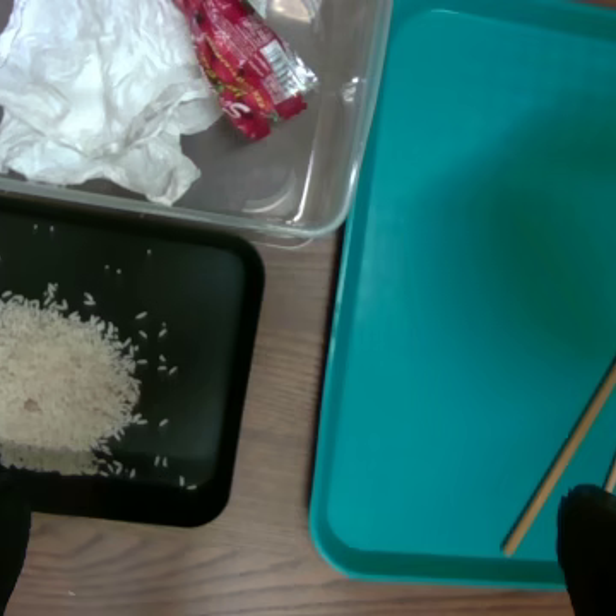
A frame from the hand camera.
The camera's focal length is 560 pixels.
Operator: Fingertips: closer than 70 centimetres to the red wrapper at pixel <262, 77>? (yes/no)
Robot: yes
